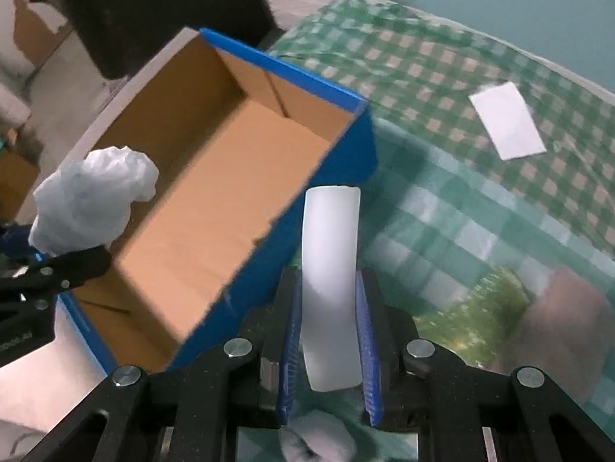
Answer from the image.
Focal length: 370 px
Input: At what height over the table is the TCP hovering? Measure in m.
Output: 0.207
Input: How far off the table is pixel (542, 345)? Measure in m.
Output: 0.036
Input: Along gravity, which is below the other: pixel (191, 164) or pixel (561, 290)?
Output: pixel (191, 164)
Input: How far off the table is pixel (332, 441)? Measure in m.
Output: 0.033
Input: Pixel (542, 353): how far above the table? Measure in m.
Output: 0.036
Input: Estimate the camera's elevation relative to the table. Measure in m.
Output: 0.337
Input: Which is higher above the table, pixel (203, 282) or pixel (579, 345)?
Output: pixel (579, 345)
